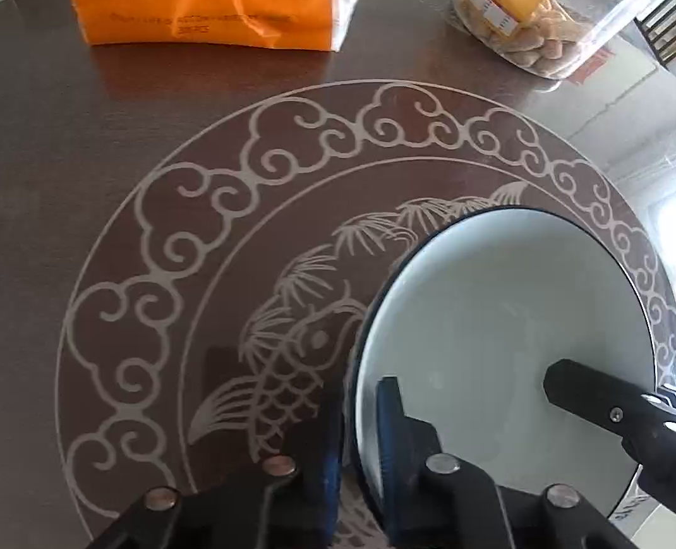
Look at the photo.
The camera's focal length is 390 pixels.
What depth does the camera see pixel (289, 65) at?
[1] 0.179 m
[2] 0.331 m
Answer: [1] 0.179 m
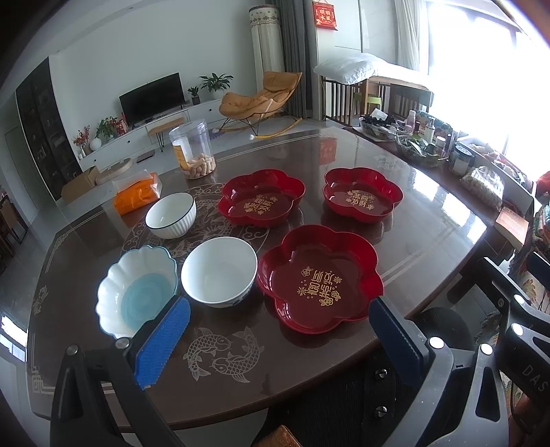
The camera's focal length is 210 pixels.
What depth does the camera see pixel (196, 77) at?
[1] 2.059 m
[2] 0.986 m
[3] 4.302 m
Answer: [1] 2.059 m
